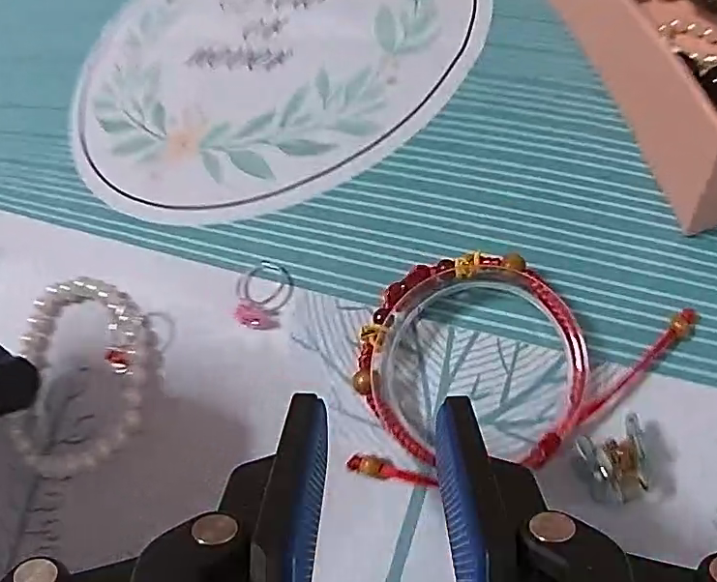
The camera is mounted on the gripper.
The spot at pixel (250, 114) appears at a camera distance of 222 mm.
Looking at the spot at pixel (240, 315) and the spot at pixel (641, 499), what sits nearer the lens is the spot at pixel (641, 499).
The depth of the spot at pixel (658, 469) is 133 mm.
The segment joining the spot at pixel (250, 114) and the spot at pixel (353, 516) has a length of 153 mm.
